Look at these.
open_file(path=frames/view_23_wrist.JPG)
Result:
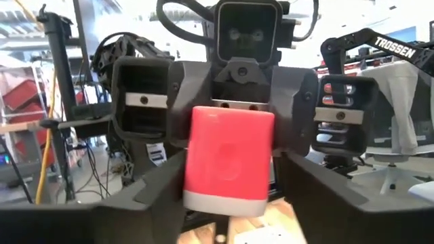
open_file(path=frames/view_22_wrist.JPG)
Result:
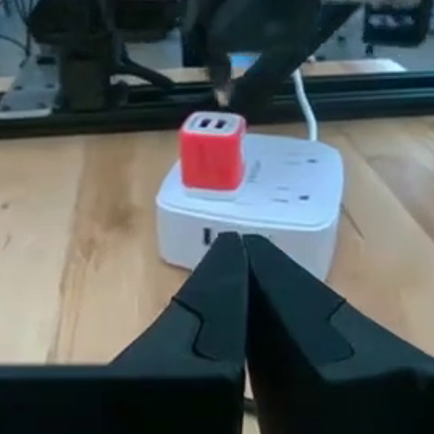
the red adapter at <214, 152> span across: 0.033 meters.
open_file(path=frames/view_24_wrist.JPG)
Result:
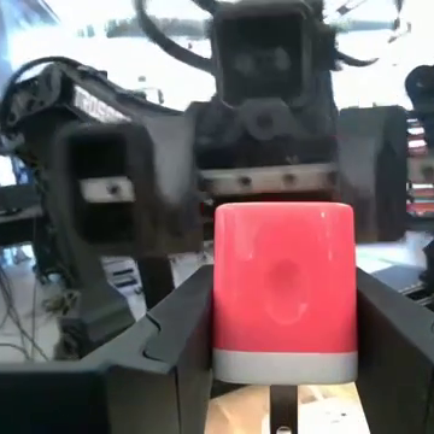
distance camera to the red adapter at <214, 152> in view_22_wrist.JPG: 0.273 meters.
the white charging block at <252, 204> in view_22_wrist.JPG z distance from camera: 0.274 meters.
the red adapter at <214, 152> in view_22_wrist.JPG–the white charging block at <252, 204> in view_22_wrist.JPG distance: 0.034 meters.
